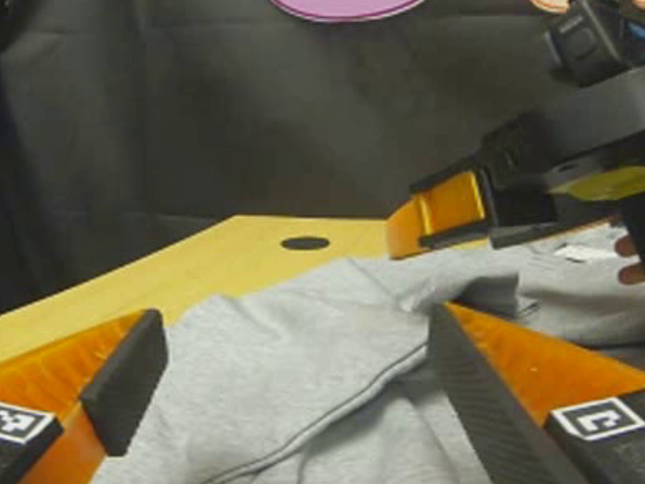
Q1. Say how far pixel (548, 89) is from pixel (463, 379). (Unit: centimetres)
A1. Approximately 62.6 centimetres

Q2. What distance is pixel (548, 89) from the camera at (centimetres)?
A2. Approximately 62.6 centimetres

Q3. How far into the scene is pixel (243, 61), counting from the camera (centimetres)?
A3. Approximately 68.4 centimetres

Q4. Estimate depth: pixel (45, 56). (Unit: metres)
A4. Approximately 0.680 metres

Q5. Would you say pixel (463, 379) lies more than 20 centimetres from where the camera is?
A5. No

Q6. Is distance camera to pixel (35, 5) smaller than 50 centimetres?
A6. No

